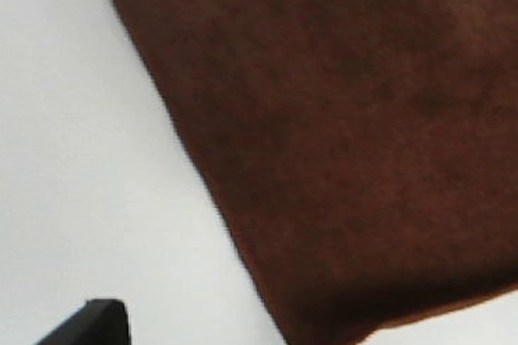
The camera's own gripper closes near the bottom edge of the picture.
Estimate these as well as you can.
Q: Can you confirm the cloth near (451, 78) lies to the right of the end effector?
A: yep
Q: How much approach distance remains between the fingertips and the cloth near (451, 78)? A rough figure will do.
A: 23 centimetres
